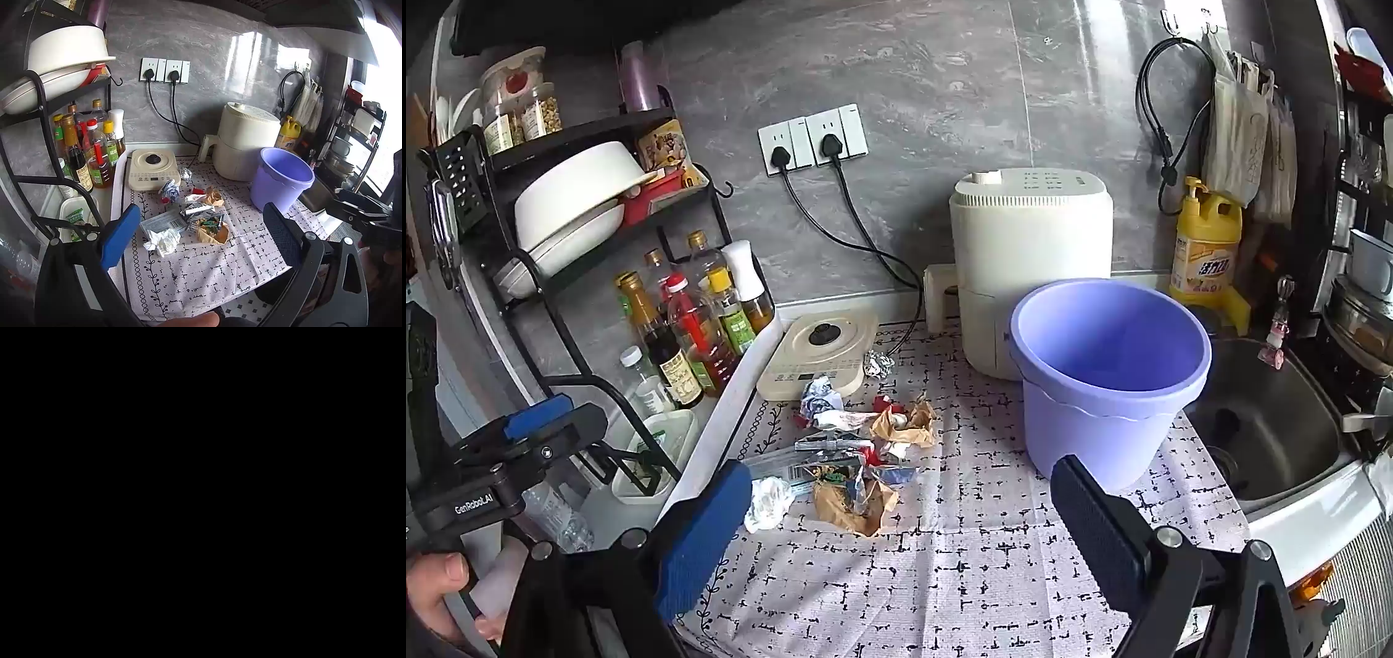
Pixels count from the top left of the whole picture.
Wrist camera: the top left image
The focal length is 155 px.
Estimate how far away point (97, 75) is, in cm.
26.3
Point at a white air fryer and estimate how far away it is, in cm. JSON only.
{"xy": [246, 143], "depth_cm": 48.6}
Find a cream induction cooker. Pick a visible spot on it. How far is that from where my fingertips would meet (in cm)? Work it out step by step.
Where the fingertips would meet: at (200, 201), depth: about 13.1 cm
Cream induction cooker: at (153, 168), depth: about 52.1 cm
Ahead = object depth - fingertip depth = 52.1 - 13.1 = 39.0 cm
Right of the fingertips: about -16.3 cm
Down from the fingertips: about -0.9 cm
Distance = sqrt(ahead^2 + right^2 + down^2) = sqrt(39.0^2 + (-16.3)^2 + (-0.9)^2) = 42.3 cm
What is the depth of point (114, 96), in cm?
47.2
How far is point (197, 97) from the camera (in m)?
0.58
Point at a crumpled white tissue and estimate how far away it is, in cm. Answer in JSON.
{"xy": [164, 241], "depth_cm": 30.4}
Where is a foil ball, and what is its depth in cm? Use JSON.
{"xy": [185, 173], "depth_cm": 51.4}
